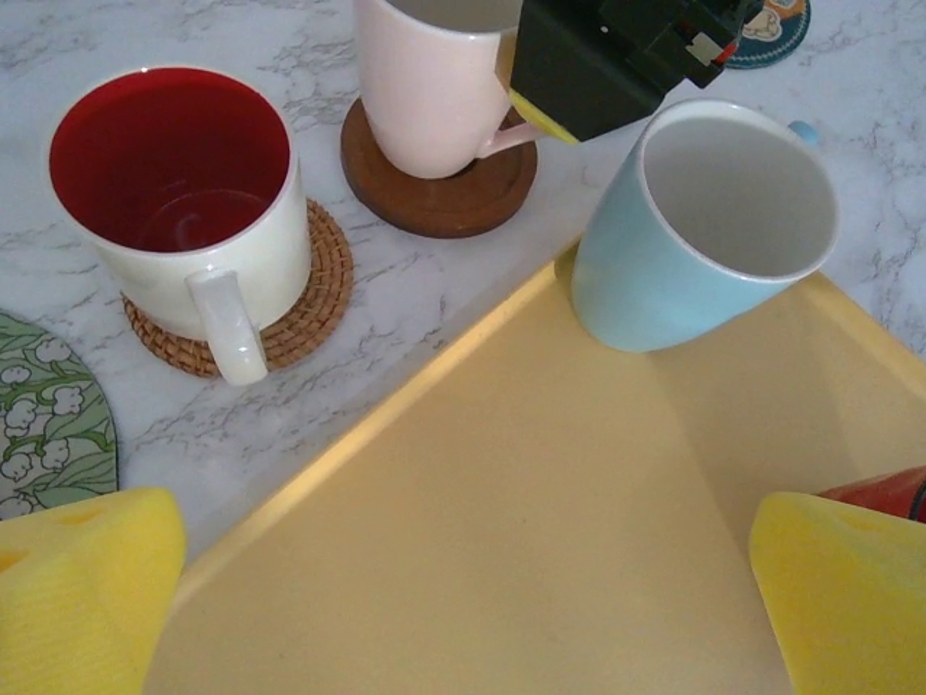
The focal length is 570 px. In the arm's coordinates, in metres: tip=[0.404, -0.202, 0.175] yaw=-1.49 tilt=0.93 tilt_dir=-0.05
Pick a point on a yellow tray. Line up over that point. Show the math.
Yellow tray: at (507, 491)
Spot straight below the gripper: (402, 561)
Offset right in the image ≈ 0.046 m
Offset up in the image ≈ 0.030 m
Image right, in the arm's axes = (cos(yaw), sin(yaw)) = (cos(-1.49), sin(-1.49)) = (0.081, -0.997)
Image up, in the arm's axes = (-sin(yaw), cos(yaw)) = (0.997, 0.081)
Move = offset right × image right + offset up × image up = 0.046 × (0.081, -0.997) + 0.030 × (0.997, 0.081) = (0.034, -0.043) m
Target = tip + move = (0.404, -0.202) + (0.034, -0.043) = (0.438, -0.245) m
Distance to move = √(0.034² + (-0.043)²) = 0.055 m
Lined up already (within 0.02 m)? 0.055 ≥ 0.02, so no
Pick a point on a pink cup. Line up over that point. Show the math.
Pink cup: at (427, 86)
Spot straight below the gripper: (402, 561)
Offset right in the image ≈ -0.007 m, ignoring height (the point only appears right of the landing spot because of the viewpoint)
Offset up in the image ≈ 0.178 m
Image right, in the arm's axes = (cos(yaw), sin(yaw)) = (cos(-1.49), sin(-1.49)) = (0.081, -0.997)
Image up, in the arm's axes = (-sin(yaw), cos(yaw)) = (0.997, 0.081)
Move = offset right × image right + offset up × image up = -0.007 × (0.081, -0.997) + 0.178 × (0.997, 0.081) = (0.177, 0.021) m
Target = tip + move = (0.404, -0.202) + (0.177, 0.021) = (0.581, -0.181) m
Distance to move = √(0.177² + 0.021²) = 0.178 m
Lined up already (within 0.02 m)? 0.178 ≥ 0.02, so no
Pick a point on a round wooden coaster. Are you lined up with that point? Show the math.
Round wooden coaster: at (433, 197)
Spot straight below the gripper: (402, 561)
Offset right in the image ≈ 0.005 m
Offset up in the image ≈ 0.180 m
Image right, in the arm's axes = (cos(yaw), sin(yaw)) = (cos(-1.49), sin(-1.49)) = (0.081, -0.997)
Image up, in the arm's axes = (-sin(yaw), cos(yaw)) = (0.997, 0.081)
Move = offset right × image right + offset up × image up = 0.005 × (0.081, -0.997) + 0.180 × (0.997, 0.081) = (0.180, 0.010) m
Target = tip + move = (0.404, -0.202) + (0.180, 0.010) = (0.584, -0.192) m
Distance to move = √(0.180² + 0.010²) = 0.180 m
Lined up (within 0.02 m)? 0.180 ≥ 0.02, so no
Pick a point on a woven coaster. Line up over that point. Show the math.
Woven coaster: at (311, 296)
Spot straight below the gripper: (402, 561)
Offset right in the image ≈ -0.052 m
Offset up in the image ≈ 0.119 m
Image right, in the arm's axes = (cos(yaw), sin(yaw)) = (cos(-1.49), sin(-1.49)) = (0.081, -0.997)
Image up, in the arm's axes = (-sin(yaw), cos(yaw)) = (0.997, 0.081)
Move = offset right × image right + offset up × image up = -0.052 × (0.081, -0.997) + 0.119 × (0.997, 0.081) = (0.114, 0.061) m
Target = tip + move = (0.404, -0.202) + (0.114, 0.061) = (0.518, -0.141) m
Distance to move = √(0.114² + 0.061²) = 0.129 m
Lined up already (within 0.02 m)? 0.129 ≥ 0.02, so no
